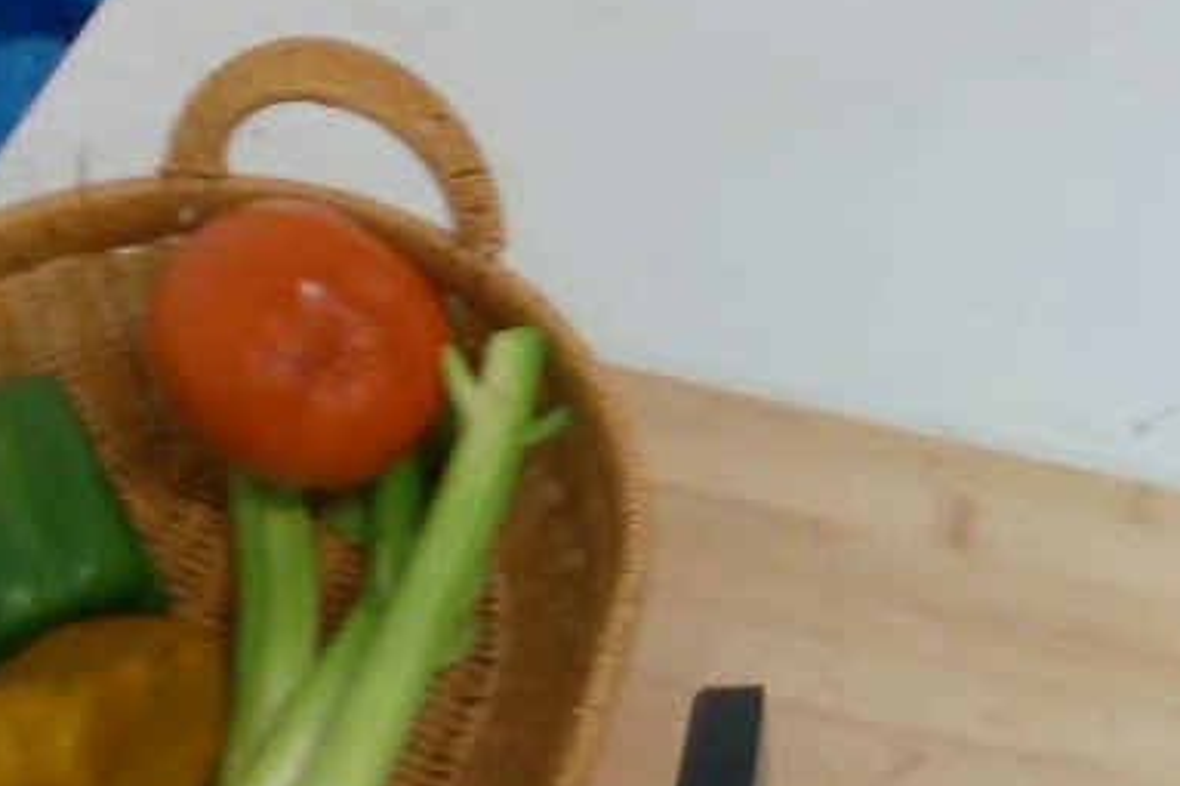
**Does the pepper at 10,522 come after or before the image centre in a left-to-right scan?**
before

**Reading this photo right to left, which comes first, the tomato at 297,337 or the pepper at 10,522?**
the tomato

